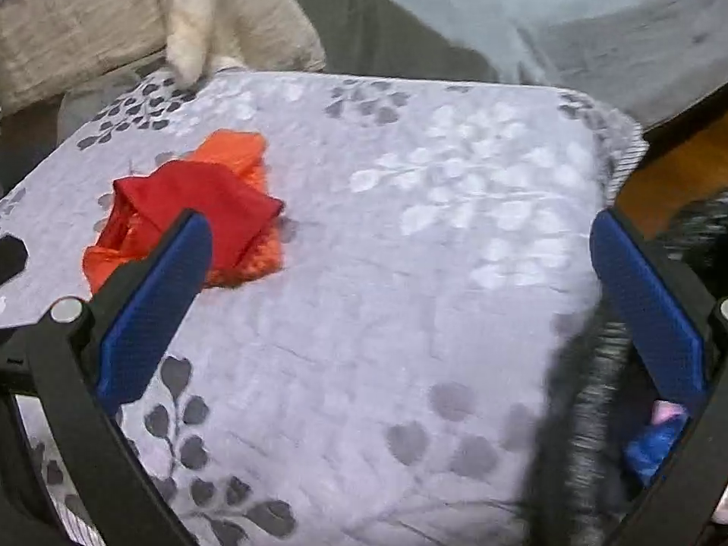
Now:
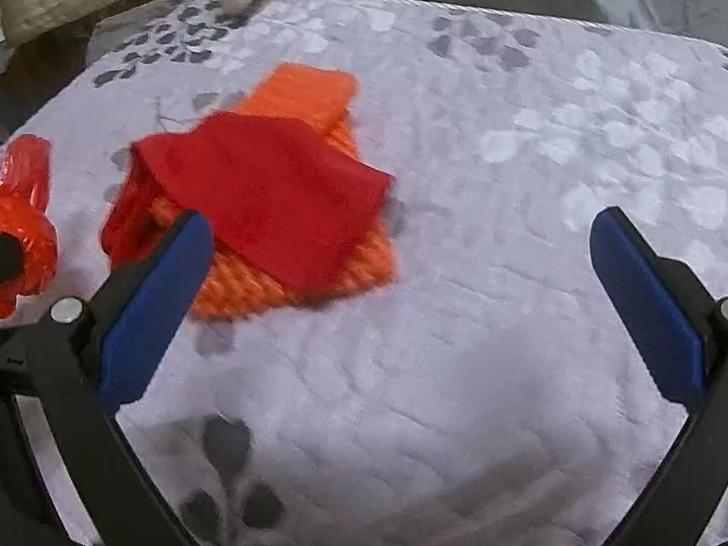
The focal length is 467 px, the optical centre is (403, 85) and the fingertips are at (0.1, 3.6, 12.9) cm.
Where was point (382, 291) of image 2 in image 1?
[275, 275]
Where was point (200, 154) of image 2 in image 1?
[160, 188]
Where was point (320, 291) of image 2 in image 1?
[234, 275]
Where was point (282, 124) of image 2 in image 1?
[212, 167]
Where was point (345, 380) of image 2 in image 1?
[251, 329]
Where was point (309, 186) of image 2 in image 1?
[227, 207]
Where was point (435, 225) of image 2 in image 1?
[314, 234]
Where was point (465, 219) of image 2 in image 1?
[334, 229]
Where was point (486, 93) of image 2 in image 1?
[362, 143]
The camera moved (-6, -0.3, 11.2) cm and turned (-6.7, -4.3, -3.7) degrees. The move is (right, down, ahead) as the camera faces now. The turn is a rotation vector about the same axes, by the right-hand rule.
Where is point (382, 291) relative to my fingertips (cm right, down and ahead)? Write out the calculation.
Match in image 1: (275, 275)
Lens distortion: too large to triangulate
Estimated depth ≈ 19.2 cm
Right of the camera ≈ -0.9 cm
Down from the camera ≈ 9.1 cm
Offset = (right, down, depth) - fingertips = (-0.9, 9.1, 19.2) - (0.1, 3.6, 12.9) = (-1.0, 5.5, 6.3) cm
Between the fingers? no
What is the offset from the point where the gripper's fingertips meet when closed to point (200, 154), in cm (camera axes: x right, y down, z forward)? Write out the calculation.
Match in image 1: (160, 188)
Lens distortion: too large to triangulate
Estimated depth ≈ 20.0 cm
Right of the camera ≈ -9.4 cm
Down from the camera ≈ 3.2 cm
Offset = (right, down, depth) - fingertips = (-9.4, 3.2, 20.0) - (0.1, 3.6, 12.9) = (-9.5, -0.4, 7.1) cm
Between the fingers? no
